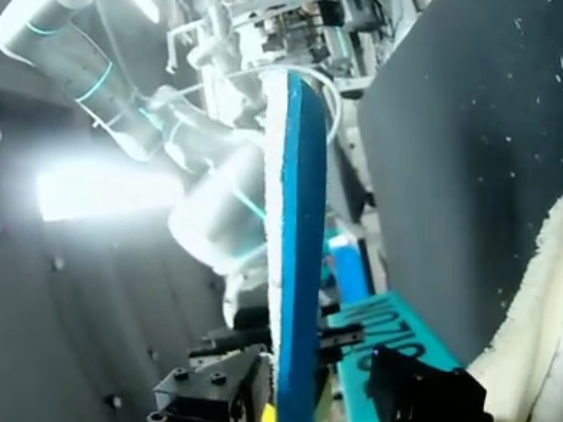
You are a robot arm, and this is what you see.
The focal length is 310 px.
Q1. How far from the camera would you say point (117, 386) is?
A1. 268.4cm

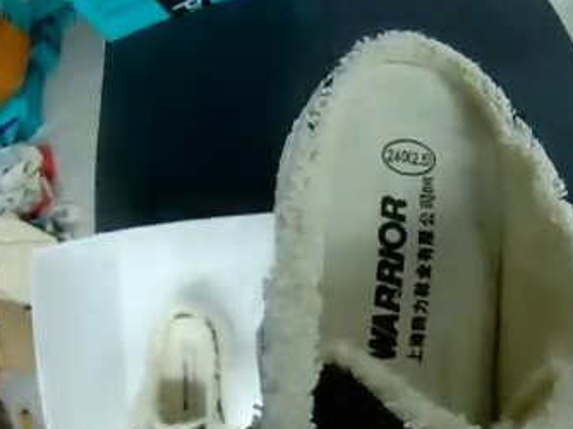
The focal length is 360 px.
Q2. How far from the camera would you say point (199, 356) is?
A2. 30.0cm

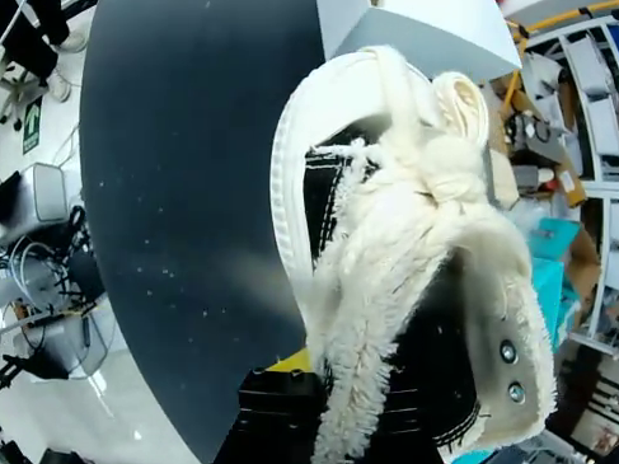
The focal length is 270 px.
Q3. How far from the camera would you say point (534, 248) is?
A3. 115.4cm

